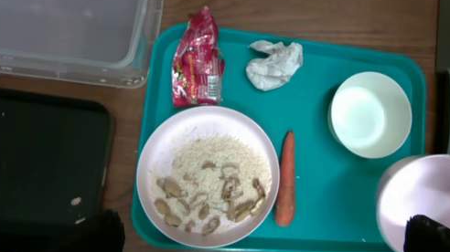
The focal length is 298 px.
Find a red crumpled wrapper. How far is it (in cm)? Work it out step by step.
Position in the image: (198, 58)
Edge pixels: (196, 14), (199, 104)
Apparent size = sqrt((199 - 196)^2 + (104 - 14)^2) = 90 px
Real size: about 11.7 cm
Depth = focal length * real size / apparent size = 298 * 11.7 / 90 = 38.7 cm
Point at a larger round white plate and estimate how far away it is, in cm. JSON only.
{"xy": [155, 153], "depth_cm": 39.0}
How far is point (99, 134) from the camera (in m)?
0.390
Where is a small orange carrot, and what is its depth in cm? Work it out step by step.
Position in the image: (285, 192)
Edge pixels: (285, 133), (285, 225)
Apparent size = 225 - 133 = 92 px
Real size: about 12.5 cm
Depth = focal length * real size / apparent size = 298 * 12.5 / 92 = 40.5 cm
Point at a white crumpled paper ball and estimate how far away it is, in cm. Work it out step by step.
Position in the image: (273, 64)
Edge pixels: (248, 64), (299, 68)
Apparent size = sqrt((299 - 248)^2 + (68 - 64)^2) = 51 px
Real size: about 6.9 cm
Depth = focal length * real size / apparent size = 298 * 6.9 / 51 = 40.3 cm
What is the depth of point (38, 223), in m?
0.370
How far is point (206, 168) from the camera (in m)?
0.396
